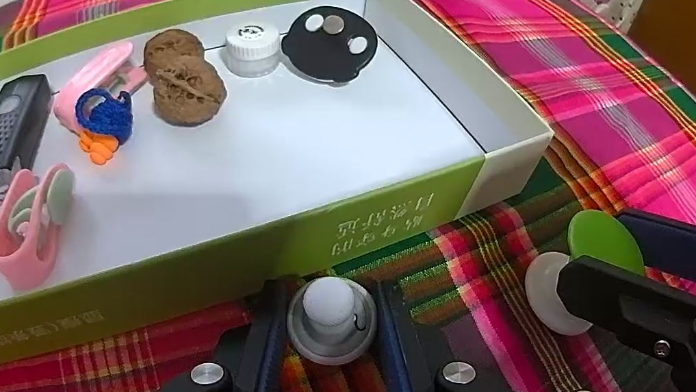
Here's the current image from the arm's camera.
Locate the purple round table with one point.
No purple round table in view, so I can't say.
is there a black disc here
(yes/no)
yes
Width of the white jar located at (250, 49) please. Reply in plain English.
26 millimetres or so.
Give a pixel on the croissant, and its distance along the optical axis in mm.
This image doesn't seem to have a croissant in it.
